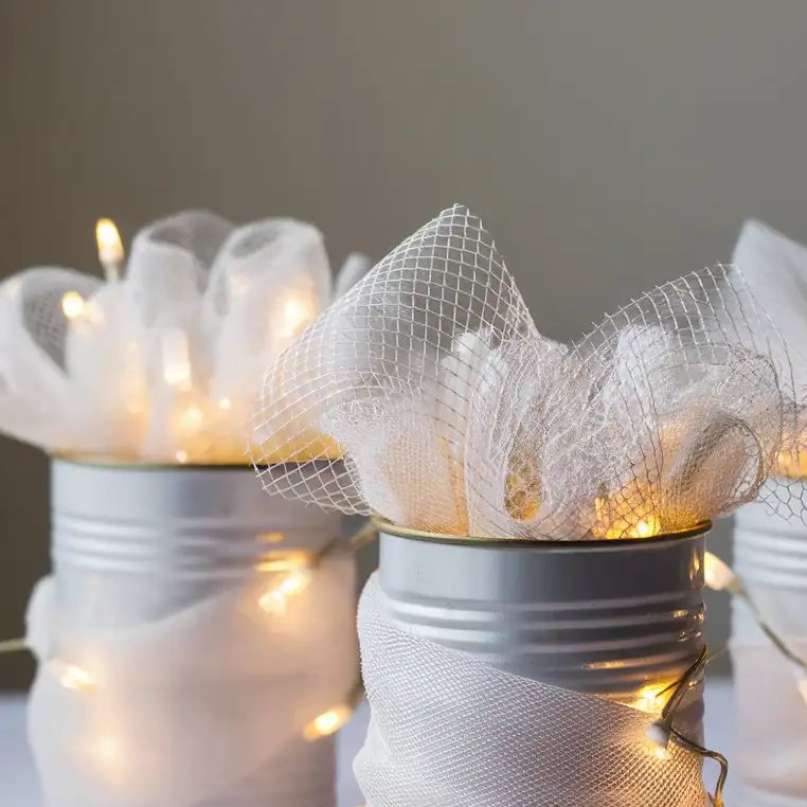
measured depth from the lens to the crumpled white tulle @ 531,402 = 65 centimetres.
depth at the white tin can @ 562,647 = 65 centimetres.
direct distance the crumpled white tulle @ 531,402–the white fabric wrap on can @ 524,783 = 9 centimetres.
